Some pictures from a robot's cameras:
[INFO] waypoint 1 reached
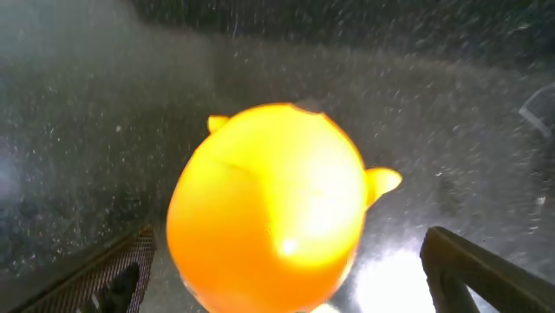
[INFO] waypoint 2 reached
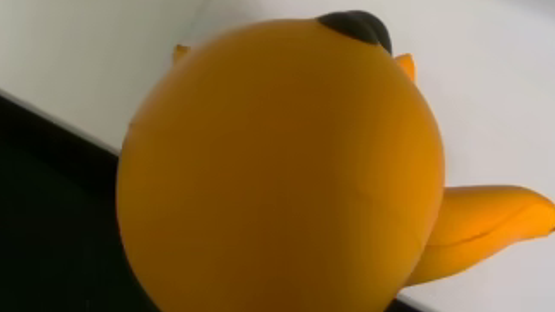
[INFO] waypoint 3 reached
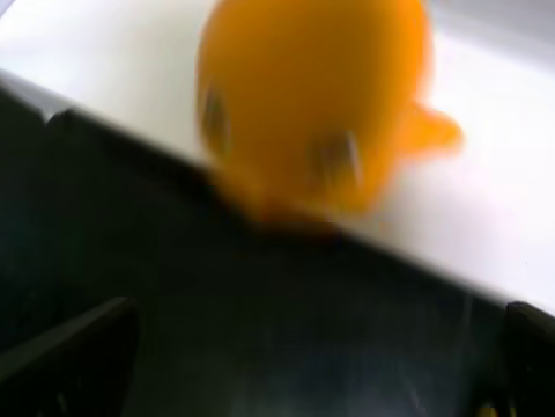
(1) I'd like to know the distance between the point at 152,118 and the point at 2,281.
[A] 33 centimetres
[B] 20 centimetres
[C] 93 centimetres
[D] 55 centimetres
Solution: [B] 20 centimetres
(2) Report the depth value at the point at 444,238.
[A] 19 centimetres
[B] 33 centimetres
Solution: [A] 19 centimetres
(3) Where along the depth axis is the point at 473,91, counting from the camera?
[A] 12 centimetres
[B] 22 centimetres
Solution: [B] 22 centimetres
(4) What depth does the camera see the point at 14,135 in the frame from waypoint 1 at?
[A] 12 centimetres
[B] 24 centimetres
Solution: [B] 24 centimetres
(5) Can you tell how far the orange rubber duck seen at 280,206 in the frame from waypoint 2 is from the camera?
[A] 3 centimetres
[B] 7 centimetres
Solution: [B] 7 centimetres
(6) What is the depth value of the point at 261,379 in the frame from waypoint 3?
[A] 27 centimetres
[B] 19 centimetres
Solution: [A] 27 centimetres
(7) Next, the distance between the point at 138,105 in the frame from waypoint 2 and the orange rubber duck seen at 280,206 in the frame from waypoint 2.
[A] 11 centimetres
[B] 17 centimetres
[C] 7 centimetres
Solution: [B] 17 centimetres
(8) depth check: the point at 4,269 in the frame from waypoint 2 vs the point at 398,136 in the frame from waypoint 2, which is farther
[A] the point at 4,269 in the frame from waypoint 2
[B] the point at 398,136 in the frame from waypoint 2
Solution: [A] the point at 4,269 in the frame from waypoint 2
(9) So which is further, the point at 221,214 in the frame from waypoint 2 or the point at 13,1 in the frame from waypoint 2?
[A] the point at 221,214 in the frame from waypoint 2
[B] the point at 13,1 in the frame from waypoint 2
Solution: [B] the point at 13,1 in the frame from waypoint 2
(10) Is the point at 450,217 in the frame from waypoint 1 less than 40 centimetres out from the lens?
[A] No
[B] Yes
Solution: [B] Yes
